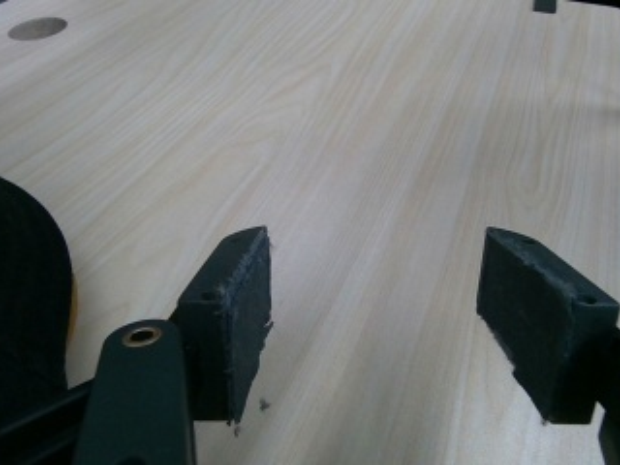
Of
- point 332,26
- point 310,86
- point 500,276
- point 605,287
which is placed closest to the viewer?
point 500,276

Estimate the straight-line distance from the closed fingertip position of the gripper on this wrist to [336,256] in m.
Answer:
0.102

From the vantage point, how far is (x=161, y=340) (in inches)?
2.74

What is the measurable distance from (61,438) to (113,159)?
0.239 metres

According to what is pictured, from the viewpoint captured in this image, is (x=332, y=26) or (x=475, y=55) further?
(x=332, y=26)

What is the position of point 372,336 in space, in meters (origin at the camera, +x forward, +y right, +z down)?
(0.185, 0.028, 0.046)

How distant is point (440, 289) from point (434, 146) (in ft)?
0.365

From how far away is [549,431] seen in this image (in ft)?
0.503

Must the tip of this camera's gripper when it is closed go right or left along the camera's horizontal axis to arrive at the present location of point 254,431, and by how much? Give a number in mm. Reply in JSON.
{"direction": "left", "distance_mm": 38}

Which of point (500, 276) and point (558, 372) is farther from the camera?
point (500, 276)

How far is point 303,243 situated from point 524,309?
0.147 meters

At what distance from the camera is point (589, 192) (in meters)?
0.235

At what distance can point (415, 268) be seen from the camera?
20.7 cm

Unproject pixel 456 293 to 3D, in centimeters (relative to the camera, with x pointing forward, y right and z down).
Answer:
(19.6, 7.0, 2.9)

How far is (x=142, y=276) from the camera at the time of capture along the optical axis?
21.3cm

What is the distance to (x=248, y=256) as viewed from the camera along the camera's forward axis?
3.55 inches

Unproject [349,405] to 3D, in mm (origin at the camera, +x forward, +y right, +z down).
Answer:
(166, 16, 69)

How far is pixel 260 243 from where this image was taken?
9.9 centimetres

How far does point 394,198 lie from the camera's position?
240 millimetres

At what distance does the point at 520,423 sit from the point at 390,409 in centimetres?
5.0

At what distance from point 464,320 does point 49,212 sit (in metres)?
0.229

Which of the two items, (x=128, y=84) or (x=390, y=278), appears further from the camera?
(x=128, y=84)

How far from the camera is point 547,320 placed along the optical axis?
7.5 centimetres

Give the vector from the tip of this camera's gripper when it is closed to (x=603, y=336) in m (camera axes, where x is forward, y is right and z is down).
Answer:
(-0.044, 0.033, 0.010)

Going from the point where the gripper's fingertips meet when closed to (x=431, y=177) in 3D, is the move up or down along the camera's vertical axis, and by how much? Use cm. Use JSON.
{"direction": "up", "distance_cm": 4.1}

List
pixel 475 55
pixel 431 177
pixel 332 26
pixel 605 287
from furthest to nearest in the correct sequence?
pixel 332 26 → pixel 475 55 → pixel 431 177 → pixel 605 287

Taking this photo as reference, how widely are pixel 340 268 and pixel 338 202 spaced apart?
1.81 inches
